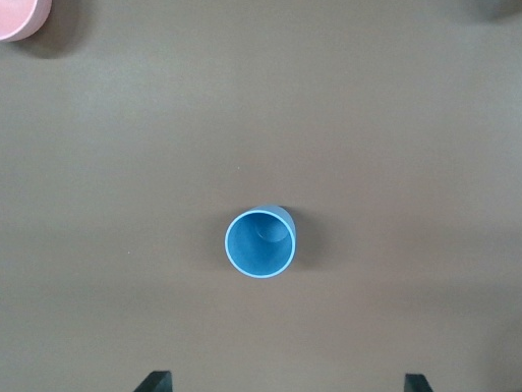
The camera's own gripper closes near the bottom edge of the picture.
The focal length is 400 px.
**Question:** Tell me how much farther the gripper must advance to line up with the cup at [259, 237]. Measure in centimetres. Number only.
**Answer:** 37.5

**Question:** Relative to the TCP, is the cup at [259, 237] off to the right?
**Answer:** No.

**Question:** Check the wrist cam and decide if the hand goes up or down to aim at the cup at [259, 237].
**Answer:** up

